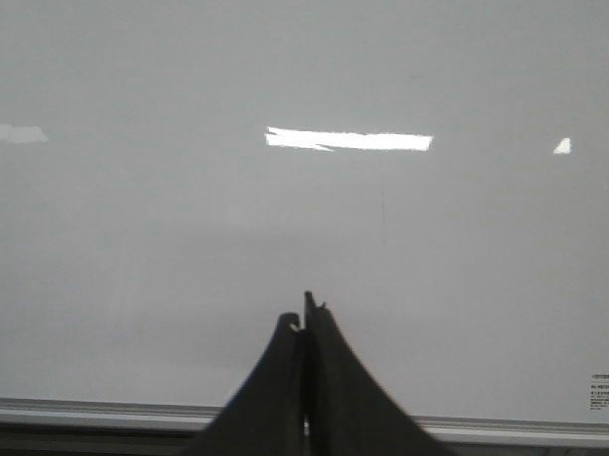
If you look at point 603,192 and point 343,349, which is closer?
point 343,349

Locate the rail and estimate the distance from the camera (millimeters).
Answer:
(84,411), 370 millimeters

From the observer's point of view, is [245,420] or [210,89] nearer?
[245,420]

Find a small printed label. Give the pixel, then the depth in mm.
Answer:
(602, 395), 385 mm

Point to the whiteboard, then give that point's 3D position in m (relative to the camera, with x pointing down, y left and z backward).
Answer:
(182, 236), at (0.006, 0.092, -0.367)

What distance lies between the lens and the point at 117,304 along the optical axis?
0.37m

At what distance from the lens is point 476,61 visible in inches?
13.97

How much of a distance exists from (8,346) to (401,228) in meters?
0.32

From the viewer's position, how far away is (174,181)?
1.189 feet

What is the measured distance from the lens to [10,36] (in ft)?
1.14

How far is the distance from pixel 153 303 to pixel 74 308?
60mm

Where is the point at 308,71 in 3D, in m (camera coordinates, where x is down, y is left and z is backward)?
(-0.114, -0.003, -0.354)

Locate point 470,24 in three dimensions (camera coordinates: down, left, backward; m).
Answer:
(-0.148, -0.120, -0.353)

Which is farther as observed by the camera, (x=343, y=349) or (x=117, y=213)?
(x=117, y=213)

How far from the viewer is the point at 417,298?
14.60 inches

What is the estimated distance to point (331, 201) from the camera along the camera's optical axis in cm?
36.3

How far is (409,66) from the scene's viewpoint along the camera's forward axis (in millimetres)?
354

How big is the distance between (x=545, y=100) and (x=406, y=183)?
0.382 feet

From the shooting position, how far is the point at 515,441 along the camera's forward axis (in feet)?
1.24

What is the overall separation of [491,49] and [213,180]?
0.737 ft
